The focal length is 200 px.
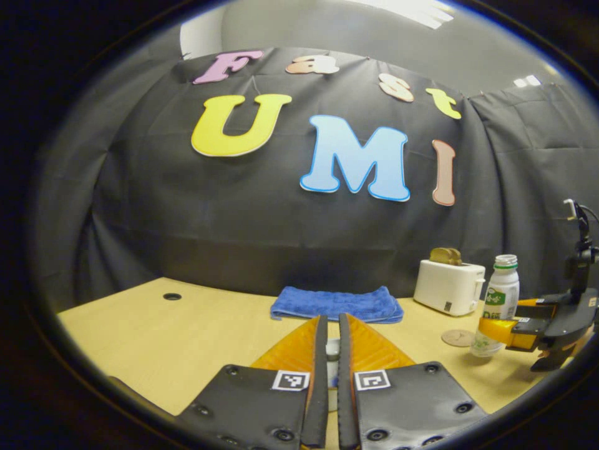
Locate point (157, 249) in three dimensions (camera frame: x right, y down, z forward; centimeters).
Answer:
(-54.1, 9.5, 60.6)

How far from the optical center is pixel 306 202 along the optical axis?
625 mm

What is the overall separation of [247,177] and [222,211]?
0.146 m

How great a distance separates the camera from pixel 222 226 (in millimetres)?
610

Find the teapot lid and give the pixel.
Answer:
(332, 347)

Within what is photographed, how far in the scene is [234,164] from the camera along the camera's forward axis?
2.018 feet

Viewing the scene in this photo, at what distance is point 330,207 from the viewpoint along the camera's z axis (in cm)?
62.7

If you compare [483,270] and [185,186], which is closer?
[483,270]

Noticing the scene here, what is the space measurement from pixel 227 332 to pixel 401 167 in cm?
80.4

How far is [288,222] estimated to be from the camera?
62.1cm

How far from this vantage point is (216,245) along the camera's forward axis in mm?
611

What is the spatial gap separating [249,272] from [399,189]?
61.8 cm

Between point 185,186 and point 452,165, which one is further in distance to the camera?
point 452,165

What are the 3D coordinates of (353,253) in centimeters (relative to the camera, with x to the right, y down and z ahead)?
(17.4, 10.5, 62.5)

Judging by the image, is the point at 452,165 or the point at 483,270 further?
the point at 452,165

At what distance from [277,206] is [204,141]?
1.290 feet

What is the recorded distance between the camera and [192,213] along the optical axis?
1.976 ft

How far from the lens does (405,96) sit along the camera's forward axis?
692mm
